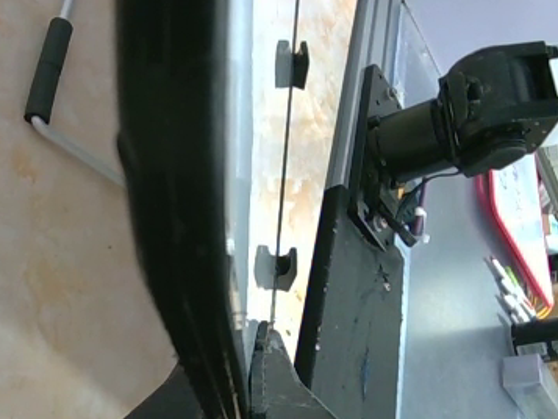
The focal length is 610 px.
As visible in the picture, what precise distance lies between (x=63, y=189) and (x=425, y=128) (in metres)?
0.347

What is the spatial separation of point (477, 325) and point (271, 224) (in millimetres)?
417

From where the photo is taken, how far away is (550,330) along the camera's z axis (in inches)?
30.26

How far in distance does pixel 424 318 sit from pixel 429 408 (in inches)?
3.34

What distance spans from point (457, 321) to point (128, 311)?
472mm

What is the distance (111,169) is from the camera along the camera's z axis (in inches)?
10.98

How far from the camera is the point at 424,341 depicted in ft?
1.836

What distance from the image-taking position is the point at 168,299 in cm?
6.0

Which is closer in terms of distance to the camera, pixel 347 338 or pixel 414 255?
pixel 347 338

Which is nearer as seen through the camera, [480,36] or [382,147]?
[382,147]

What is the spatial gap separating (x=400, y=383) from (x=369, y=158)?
188 millimetres

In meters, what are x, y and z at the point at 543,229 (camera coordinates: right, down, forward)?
(0.442, 0.035, 1.059)

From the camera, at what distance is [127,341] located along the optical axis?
10.21 inches

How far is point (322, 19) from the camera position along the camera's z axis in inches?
21.81

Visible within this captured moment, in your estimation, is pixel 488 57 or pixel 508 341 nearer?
pixel 488 57

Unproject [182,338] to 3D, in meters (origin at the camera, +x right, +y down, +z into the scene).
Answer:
(-0.010, 0.014, 0.064)

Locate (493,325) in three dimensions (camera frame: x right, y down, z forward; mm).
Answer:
(267, 147, 773)

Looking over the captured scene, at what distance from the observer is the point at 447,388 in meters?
0.581

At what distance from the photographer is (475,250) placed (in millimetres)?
785

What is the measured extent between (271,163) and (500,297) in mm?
539

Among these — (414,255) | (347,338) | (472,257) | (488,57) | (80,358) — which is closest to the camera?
(80,358)

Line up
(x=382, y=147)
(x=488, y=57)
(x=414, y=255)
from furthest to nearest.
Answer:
(x=414, y=255), (x=382, y=147), (x=488, y=57)

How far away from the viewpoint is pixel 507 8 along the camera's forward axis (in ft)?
2.569
